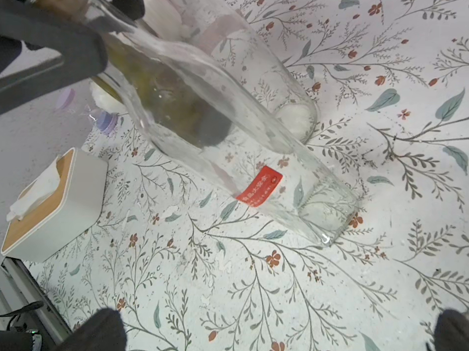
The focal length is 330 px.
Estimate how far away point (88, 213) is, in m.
0.545
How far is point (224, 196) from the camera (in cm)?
40.7
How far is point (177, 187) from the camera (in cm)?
47.0
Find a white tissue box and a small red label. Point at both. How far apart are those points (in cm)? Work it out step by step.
White tissue box: at (66, 200), depth ≈ 51.7 cm
Small red label: at (259, 186), depth ≈ 22.5 cm
Difference across the image ≈ 32.3 cm
Depth difference = 51.7 - 22.5 = 29.2 cm
Distance = √(difference across the image² + depth difference²) = √(32.3² + 29.2²) = 43.5 cm
